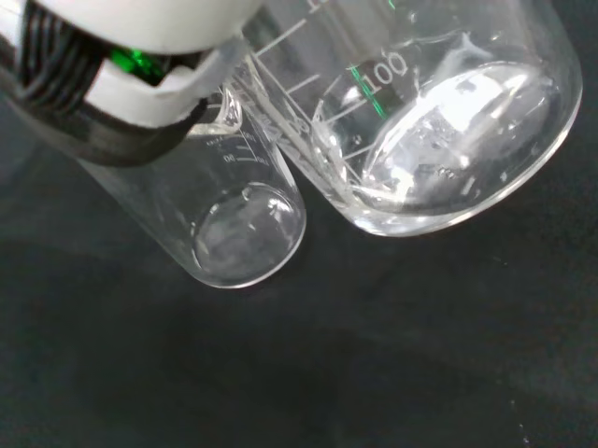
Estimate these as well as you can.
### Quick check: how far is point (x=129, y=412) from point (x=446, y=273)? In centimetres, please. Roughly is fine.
Around 14 cm.

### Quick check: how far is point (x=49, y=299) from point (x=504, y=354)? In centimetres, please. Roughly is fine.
Around 21 cm.

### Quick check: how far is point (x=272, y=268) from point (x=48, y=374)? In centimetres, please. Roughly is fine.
Around 11 cm.

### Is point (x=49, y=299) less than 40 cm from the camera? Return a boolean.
True

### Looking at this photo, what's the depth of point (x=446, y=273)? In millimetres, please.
About 228 mm from the camera.

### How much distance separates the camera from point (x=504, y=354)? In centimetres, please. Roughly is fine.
Roughly 20 cm from the viewpoint.

